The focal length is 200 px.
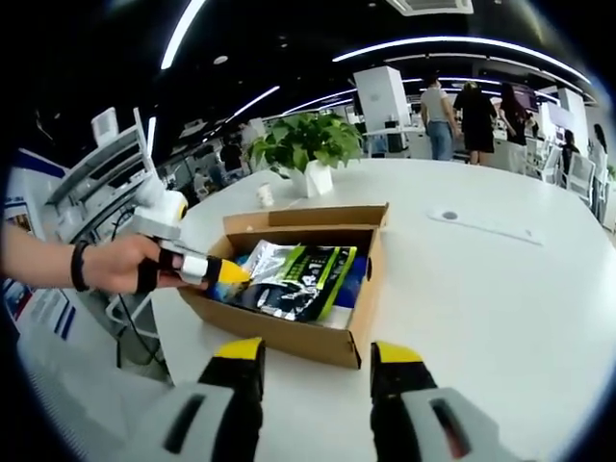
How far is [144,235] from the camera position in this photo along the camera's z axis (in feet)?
0.59

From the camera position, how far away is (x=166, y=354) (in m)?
0.26

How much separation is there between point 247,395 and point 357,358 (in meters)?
0.15

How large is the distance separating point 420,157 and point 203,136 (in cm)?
585.0

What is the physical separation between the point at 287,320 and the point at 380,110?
5.77 metres

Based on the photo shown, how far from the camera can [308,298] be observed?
21.5 cm

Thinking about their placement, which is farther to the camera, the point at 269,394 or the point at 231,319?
the point at 231,319

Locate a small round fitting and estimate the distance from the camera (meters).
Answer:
[449,217], 0.390 meters

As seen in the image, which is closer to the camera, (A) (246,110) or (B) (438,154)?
(B) (438,154)

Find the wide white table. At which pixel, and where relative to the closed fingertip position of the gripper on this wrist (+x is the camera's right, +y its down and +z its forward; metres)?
[481,308], offset (0.211, 0.027, 0.070)

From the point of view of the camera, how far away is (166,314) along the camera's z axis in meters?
0.35

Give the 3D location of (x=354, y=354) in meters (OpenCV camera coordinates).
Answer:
(0.037, 0.103, 0.173)

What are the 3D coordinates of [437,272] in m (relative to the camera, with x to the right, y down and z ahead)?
(0.190, 0.039, 0.277)

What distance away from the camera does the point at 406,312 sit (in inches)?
9.46

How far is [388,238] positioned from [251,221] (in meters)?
0.30

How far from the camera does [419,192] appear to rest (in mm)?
528

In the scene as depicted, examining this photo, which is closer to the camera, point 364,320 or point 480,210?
point 364,320

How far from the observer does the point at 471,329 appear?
18.2 cm

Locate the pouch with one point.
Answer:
(294, 278)

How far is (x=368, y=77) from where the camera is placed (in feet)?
12.51
